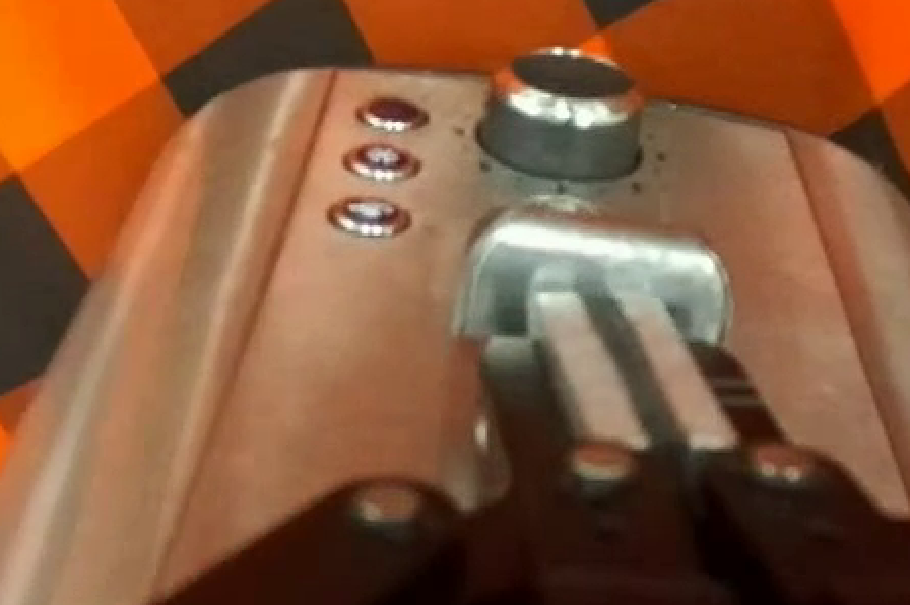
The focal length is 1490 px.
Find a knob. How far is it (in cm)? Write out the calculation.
Location: (561, 114)
Edges: (486, 114), (638, 114)
Span in pixels = 638 − 486 = 152 px
Real span ≈ 2.2 cm
Depth = focal length × real span ÷ span in pixels = 1490 × 2.2 ÷ 152 = 21.6 cm
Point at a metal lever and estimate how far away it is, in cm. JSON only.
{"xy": [594, 250], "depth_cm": 17.6}
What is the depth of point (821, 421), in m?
0.174
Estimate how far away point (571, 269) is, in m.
0.176
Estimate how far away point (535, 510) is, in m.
0.123
